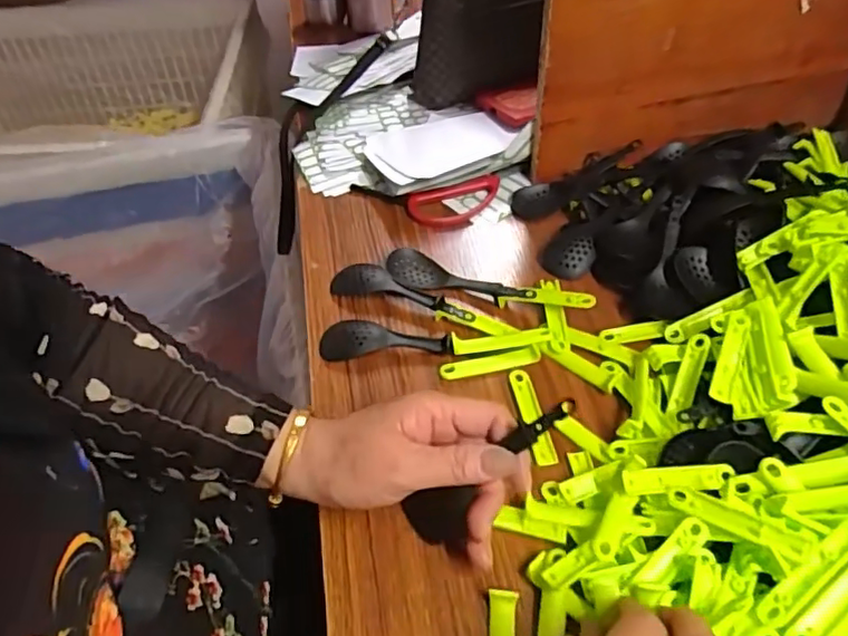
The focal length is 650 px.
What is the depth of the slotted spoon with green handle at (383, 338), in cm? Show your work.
Edge pixels: (319, 341), (545, 334)
Real size ≈ 18.0 cm
Size in the image = sqrt((545 - 319)^2 + (341 - 334)^2) = 226 px
Distance from the camera = focal length * real size / size in the image = 650 * 18.0 / 226 = 51.8 cm
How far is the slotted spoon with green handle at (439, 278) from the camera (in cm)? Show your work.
Edge pixels: (387, 254), (590, 307)
Real size ≈ 17.5 cm
Size in the image = sqrt((590 - 387)^2 + (307 - 254)^2) = 210 px
Distance from the camera = focal length * real size / size in the image = 650 * 17.5 / 210 = 54.2 cm
